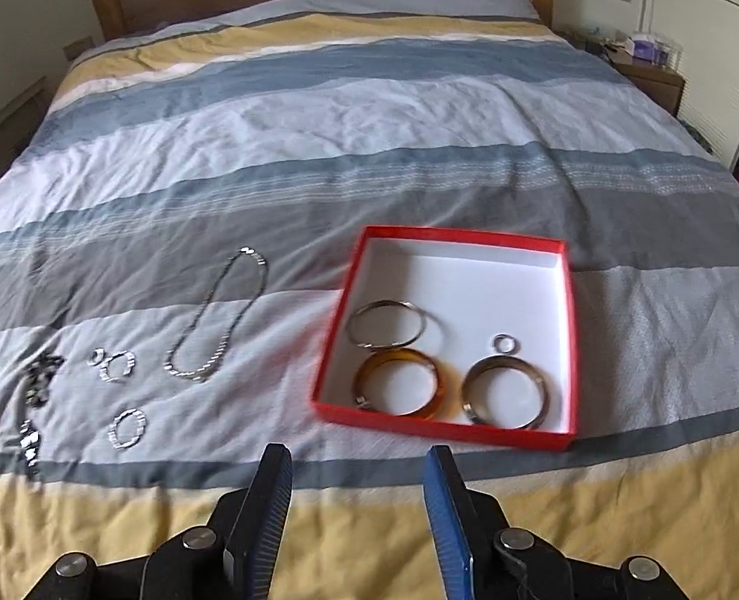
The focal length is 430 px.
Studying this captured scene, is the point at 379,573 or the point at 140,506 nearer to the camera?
the point at 379,573

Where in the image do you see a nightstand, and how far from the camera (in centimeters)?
(647, 70), 125.3 centimeters

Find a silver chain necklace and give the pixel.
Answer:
[218, 316]

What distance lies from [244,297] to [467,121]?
0.462m

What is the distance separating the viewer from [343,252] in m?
0.469

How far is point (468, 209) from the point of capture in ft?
1.609

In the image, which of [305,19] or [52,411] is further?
[305,19]

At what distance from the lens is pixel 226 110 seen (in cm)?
79.3

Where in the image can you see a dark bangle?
(507, 394)

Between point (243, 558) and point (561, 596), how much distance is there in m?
0.059

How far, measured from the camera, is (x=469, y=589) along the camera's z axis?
0.214 feet

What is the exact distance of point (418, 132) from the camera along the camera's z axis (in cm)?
63.5

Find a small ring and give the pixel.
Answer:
(504, 345)

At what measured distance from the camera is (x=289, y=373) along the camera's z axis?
1.237ft

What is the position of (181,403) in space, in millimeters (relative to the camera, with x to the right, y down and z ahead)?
(-169, 90, 356)

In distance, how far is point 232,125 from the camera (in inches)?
28.88

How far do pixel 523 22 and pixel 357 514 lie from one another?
144.6cm

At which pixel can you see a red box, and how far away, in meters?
(570, 316), 0.347 meters

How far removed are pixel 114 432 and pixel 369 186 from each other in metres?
0.412

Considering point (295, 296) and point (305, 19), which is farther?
point (305, 19)

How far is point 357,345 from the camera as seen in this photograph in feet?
1.269

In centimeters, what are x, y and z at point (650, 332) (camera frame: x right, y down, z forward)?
(27.4, 2.4, 35.9)

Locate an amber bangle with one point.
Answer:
[395,387]
